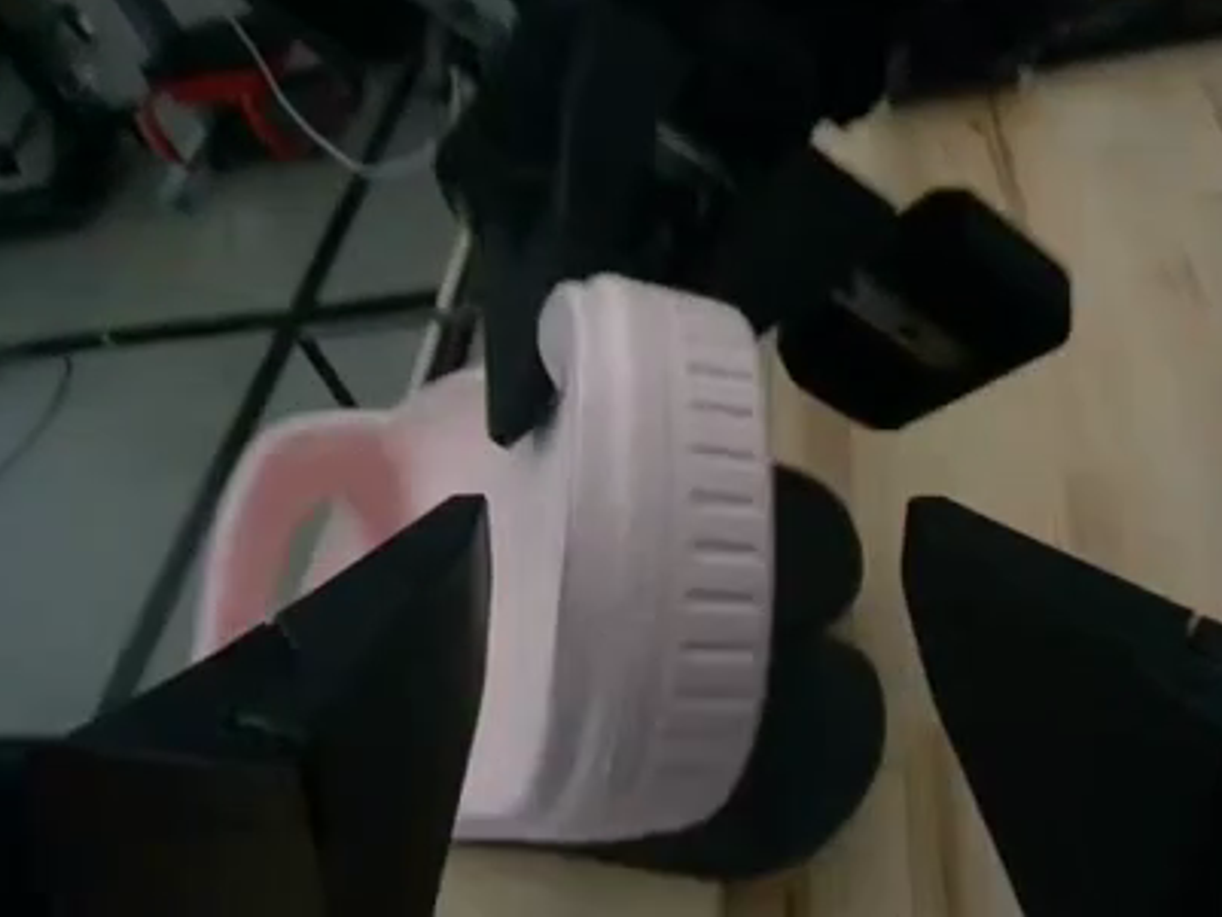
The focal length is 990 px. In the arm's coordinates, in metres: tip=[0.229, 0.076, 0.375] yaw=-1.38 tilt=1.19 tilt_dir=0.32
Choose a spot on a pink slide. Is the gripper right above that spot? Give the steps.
Pink slide: pixel (623, 492)
Going straight down, the gripper lands at: (718, 583)
Gap right in the image ≈ -0.008 m
Gap up in the image ≈ 0.006 m
Image right, in the arm's axes = (cos(yaw), sin(yaw)) = (cos(-1.38), sin(-1.38)) = (0.190, -0.982)
Image up, in the arm's axes = (-sin(yaw), cos(yaw)) = (0.982, 0.190)
Move = gap right × image right + gap up × image up = -0.008 × (0.190, -0.982) + 0.006 × (0.982, 0.190) = (0.004, 0.009) m
Target = tip + move = (0.229, 0.076) + (0.004, 0.009) = (0.233, 0.085) m
Length of the move = √(0.004² + 0.009²) = 0.010 m
Lined up (within 0.02 m)? 0.010 < 0.02, so yes
